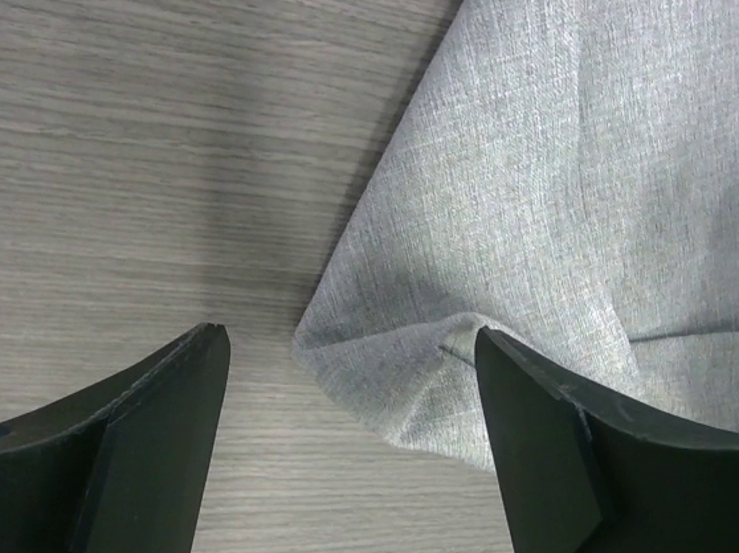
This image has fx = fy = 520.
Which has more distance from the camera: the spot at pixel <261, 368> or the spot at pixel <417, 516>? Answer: The spot at pixel <417, 516>.
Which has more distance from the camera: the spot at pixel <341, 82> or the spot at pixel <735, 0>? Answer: The spot at pixel <735, 0>.
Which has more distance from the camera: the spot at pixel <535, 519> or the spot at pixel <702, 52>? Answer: The spot at pixel <702, 52>.
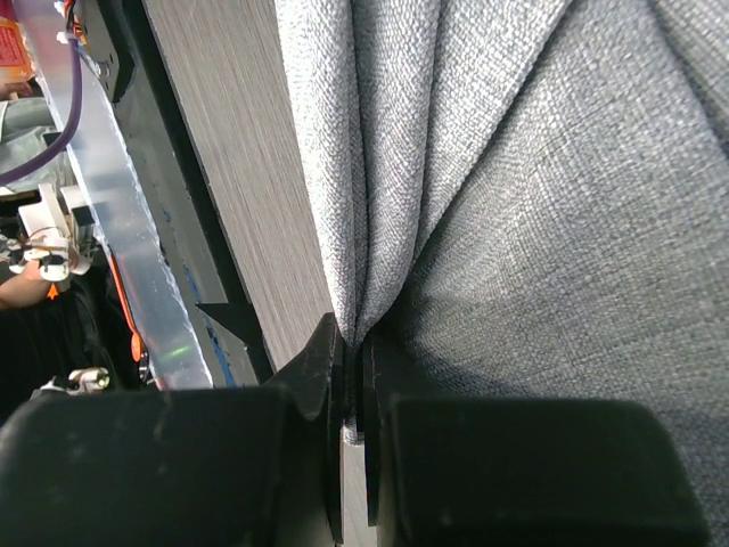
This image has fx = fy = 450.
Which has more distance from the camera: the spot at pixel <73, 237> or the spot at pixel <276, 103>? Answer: The spot at pixel <73, 237>.
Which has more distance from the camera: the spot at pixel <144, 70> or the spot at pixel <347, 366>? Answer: The spot at pixel <144, 70>.
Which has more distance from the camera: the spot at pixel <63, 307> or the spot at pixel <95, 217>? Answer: The spot at pixel <63, 307>.
